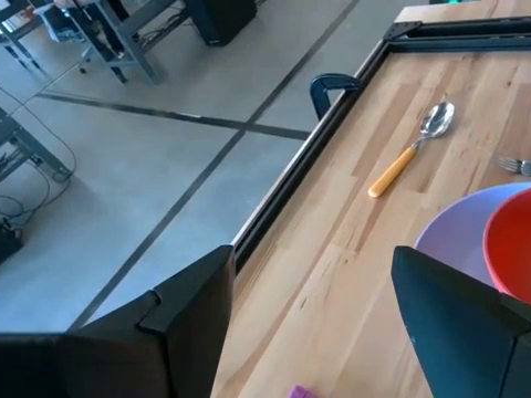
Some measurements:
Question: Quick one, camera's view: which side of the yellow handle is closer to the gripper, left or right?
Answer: Left.

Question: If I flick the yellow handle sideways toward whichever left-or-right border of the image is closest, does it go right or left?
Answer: Right.

